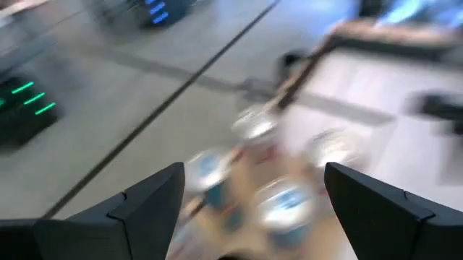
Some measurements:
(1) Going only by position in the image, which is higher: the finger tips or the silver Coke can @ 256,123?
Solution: The silver Coke can @ 256,123
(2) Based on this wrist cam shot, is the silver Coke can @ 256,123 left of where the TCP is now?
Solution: No
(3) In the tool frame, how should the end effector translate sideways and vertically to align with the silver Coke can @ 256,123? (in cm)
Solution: Right by 1.8 centimeters, down by 3.7 centimeters
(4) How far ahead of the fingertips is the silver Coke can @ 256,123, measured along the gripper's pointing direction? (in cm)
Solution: About 18.9 centimeters
